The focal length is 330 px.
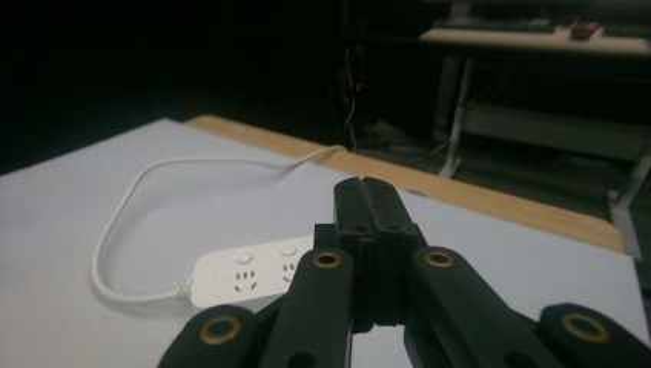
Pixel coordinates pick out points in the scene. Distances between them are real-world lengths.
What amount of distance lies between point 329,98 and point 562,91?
1.305m

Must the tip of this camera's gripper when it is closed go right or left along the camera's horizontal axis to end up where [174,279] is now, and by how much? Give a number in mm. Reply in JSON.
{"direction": "left", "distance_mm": 160}

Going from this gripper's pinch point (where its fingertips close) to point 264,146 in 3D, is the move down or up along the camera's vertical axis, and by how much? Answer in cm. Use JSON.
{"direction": "up", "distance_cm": 7.9}

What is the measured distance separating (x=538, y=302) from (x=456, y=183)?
24.0 centimetres

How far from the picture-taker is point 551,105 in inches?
74.98

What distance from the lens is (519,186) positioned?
6.348 ft

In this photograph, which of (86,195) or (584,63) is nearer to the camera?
(86,195)

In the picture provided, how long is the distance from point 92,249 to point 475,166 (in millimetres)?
2163

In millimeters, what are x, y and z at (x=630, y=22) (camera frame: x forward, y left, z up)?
(1352, -1239, 657)

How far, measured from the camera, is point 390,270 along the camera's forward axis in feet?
0.254

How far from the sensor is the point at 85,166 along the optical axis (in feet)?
1.806

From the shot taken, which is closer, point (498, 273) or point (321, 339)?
point (321, 339)

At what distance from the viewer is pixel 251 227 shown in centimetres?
40.7

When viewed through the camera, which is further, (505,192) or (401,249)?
(505,192)

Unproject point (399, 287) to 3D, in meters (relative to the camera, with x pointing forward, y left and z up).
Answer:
(0.078, -0.018, -0.024)

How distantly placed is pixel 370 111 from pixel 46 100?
187.0 cm

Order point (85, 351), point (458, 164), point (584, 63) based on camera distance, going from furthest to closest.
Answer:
point (458, 164) > point (584, 63) > point (85, 351)

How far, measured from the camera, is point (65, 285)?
0.327 m

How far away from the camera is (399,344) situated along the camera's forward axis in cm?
27.6

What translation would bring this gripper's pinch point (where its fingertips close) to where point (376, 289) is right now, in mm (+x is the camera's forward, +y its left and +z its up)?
(-34, -3, -18)

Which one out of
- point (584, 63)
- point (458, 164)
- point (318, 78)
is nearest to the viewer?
point (584, 63)

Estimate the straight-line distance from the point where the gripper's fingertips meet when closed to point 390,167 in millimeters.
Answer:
467

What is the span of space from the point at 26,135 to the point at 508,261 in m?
1.237

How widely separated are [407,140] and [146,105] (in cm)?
164.8

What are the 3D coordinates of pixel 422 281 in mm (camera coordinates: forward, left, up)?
(65, -19, -19)

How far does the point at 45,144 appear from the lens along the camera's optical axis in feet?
3.300

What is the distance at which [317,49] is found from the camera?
1.719m
